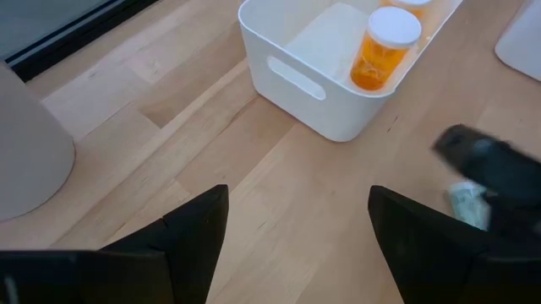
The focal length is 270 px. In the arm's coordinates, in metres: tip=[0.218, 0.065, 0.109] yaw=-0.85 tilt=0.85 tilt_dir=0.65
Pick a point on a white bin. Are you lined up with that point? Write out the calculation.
White bin: at (325, 80)
Spot straight below the gripper: (274, 252)
Error right in the image ~ 0.029 m
Error up in the image ~ 0.103 m
Image right, in the arm's axes = (cos(yaw), sin(yaw)) = (cos(-0.85), sin(-0.85)) = (0.660, -0.751)
Image up, in the arm's axes = (-sin(yaw), cos(yaw)) = (0.751, 0.660)
Move = error right * image right + error up * image up = 0.029 * (0.660, -0.751) + 0.103 * (0.751, 0.660) = (0.096, 0.046) m
New position = tip + move = (0.218, 0.065) + (0.096, 0.046) = (0.314, 0.111) m
Length of the move = sqrt(0.096**2 + 0.046**2) = 0.106 m
Lined up (within 0.02 m)? 0.106 >= 0.02, so no
